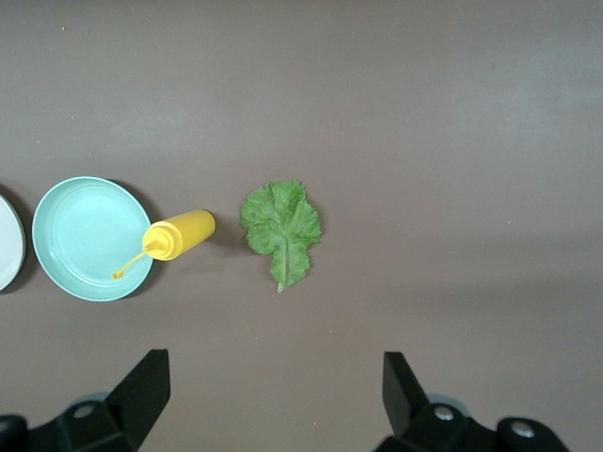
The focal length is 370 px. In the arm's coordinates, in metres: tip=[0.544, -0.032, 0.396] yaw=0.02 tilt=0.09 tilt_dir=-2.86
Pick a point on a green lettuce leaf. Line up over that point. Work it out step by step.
Green lettuce leaf: pixel (281, 223)
Where the gripper would land: (317, 231)
Gap right in the image ≈ -0.054 m
Gap up in the image ≈ 0.012 m
Image right, in the arm's axes = (cos(yaw), sin(yaw)) = (cos(0.02), sin(0.02)) = (1.000, 0.020)
Image up, in the arm's axes = (-sin(yaw), cos(yaw)) = (-0.020, 1.000)
Move = gap right × image right + gap up × image up = -0.054 × (1.000, 0.020) + 0.012 × (-0.020, 1.000) = (-0.054, 0.011) m
New position = tip + move = (0.544, -0.032) + (-0.054, 0.011) = (0.490, -0.021) m
Length of the move = √((-0.054)² + 0.011²) = 0.055 m
Lined up to begin with (within 0.02 m)? 0.055 ≥ 0.02, so no
